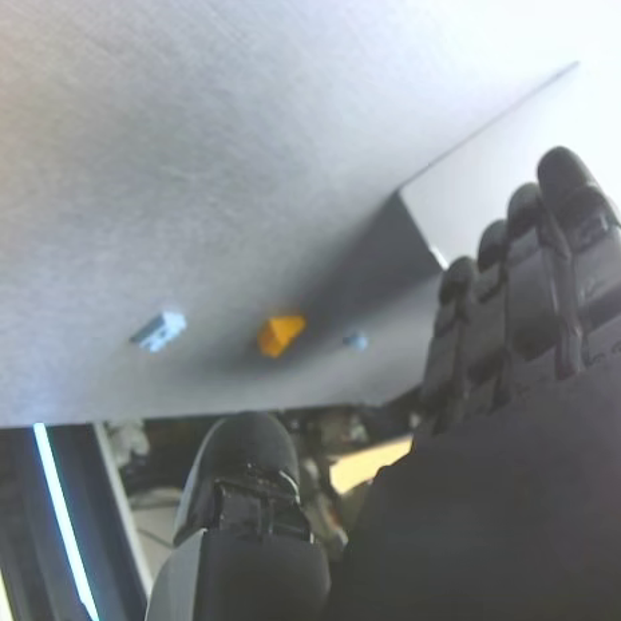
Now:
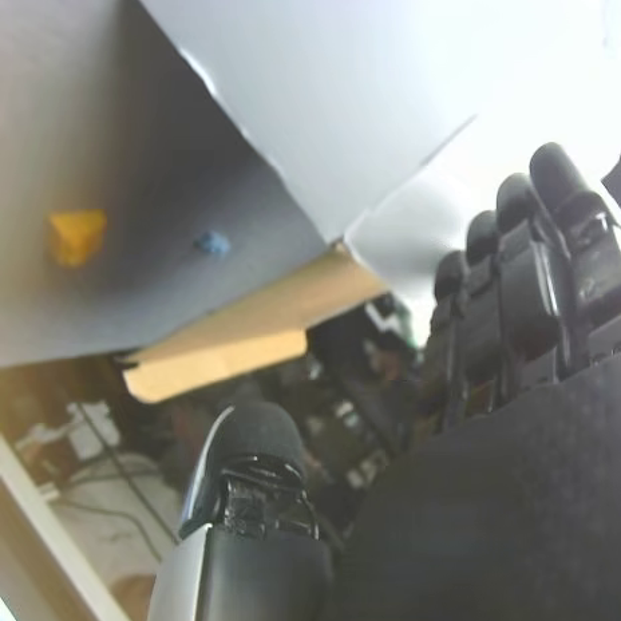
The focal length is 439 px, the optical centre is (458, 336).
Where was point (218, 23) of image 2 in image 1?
[464, 238]
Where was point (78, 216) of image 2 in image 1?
[288, 319]
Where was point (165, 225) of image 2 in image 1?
[334, 327]
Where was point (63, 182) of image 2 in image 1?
[292, 298]
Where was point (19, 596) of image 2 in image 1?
[111, 617]
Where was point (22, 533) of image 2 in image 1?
[123, 557]
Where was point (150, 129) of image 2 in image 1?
[361, 268]
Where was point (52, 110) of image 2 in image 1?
[313, 257]
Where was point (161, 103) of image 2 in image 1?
[376, 254]
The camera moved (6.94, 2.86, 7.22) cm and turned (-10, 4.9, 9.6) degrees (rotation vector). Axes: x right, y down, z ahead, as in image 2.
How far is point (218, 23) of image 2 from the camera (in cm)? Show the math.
Same point in image 1: (464, 238)
Lens distortion: small
Corrected for the turn = (464, 238) rotated by (10, -4.9, -9.6) degrees = (402, 157)
Disparity in x = 402 - 218 = 184 px
Pixels from centre = 402 - 458 = -56 px
Depth = (focal length * move right - pixels from centre * move ahead) / disparity = (439 * 6.94 - (-56) * 7.22) / 184 = (3046.66 - (-404.32)) / 184 = 3450.98 / 184 = 18.8 cm
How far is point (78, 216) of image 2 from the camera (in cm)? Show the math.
Same point in image 1: (288, 319)
Lens distortion: small
Corrected for the turn = (288, 319) rotated by (10, -4.9, -9.6) degrees = (233, 273)
Disparity in x = 233 - 78 = 155 px
Pixels from centre = 233 - 458 = -225 px
Depth = (focal length * move right - pixels from centre * move ahead) / disparity = (439 * 6.94 - (-225) * 7.22) / 155 = (3046.66 - (-1624.5)) / 155 = 4671.16 / 155 = 30.1 cm
